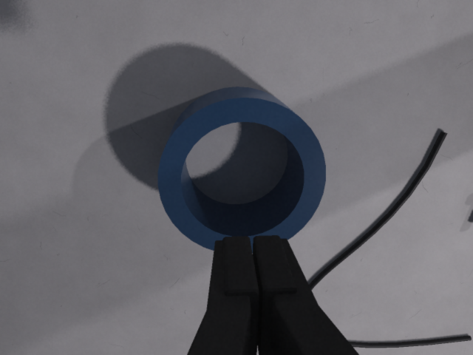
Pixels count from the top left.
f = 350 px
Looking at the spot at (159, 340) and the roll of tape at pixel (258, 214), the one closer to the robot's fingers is the roll of tape at pixel (258, 214).
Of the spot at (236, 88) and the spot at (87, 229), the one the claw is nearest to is the spot at (236, 88).
